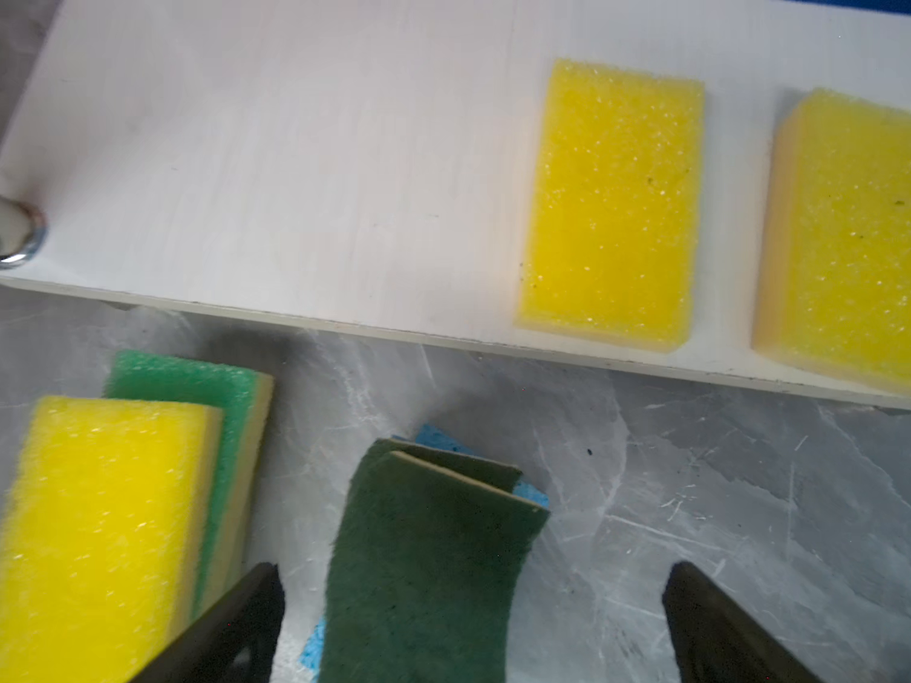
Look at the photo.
Q: If a gripper meant to grasp the rightmost of the green-topped sponge located at <434, 538> or the narrow yellow sponge located at <88, 596> in the image slipped onto the other one, which did it end up grasping?
A: The narrow yellow sponge.
Q: A sideways reach starts at the narrow yellow sponge located at <88, 596> and ends at the green-topped sponge located at <434, 538>. Which image direction is that, right or left?
A: Right.
